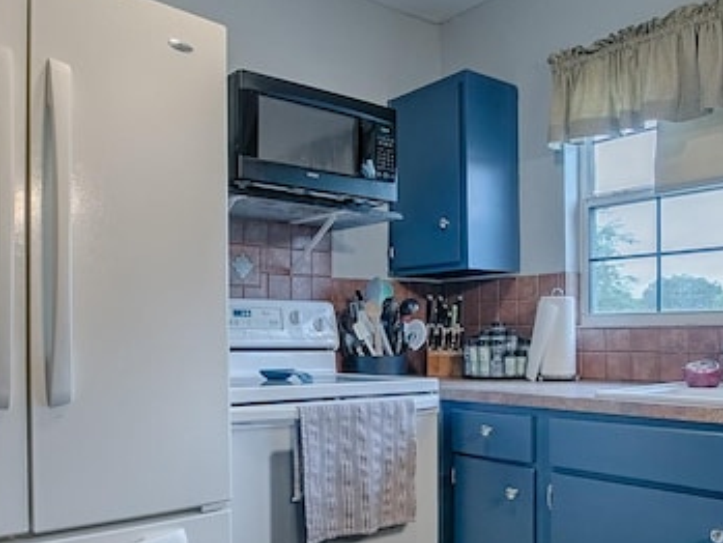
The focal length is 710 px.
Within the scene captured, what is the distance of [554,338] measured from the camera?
2540 mm

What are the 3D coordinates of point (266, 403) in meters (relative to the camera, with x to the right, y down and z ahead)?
(-0.25, 0.35, 1.87)

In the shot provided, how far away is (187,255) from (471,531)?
4.23ft

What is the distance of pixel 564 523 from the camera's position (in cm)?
194

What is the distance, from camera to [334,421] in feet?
6.40

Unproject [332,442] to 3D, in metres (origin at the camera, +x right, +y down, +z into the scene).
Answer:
(-0.08, 0.48, 1.94)

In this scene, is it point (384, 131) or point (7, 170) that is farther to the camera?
point (384, 131)

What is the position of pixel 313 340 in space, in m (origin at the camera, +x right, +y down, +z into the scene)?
(-0.17, 0.25, 2.52)

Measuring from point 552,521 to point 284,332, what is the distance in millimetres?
1061

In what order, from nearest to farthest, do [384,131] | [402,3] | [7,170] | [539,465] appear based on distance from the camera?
[7,170]
[539,465]
[384,131]
[402,3]

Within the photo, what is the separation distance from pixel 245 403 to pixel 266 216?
87 centimetres

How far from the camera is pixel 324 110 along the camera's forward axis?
7.60 feet

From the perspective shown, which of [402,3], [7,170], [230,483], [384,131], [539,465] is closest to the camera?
[7,170]

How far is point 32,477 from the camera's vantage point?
53.4 inches

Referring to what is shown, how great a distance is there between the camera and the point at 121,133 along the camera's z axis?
5.11 ft

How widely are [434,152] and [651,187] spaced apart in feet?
2.64

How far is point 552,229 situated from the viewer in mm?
2759

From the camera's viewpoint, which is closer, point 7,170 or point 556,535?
point 7,170

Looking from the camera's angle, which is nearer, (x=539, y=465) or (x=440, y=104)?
(x=539, y=465)

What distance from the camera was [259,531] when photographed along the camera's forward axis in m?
1.81

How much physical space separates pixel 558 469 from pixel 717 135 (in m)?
1.15

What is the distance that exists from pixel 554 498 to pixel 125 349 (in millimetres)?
1246

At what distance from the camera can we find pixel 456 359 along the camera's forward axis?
9.50 ft
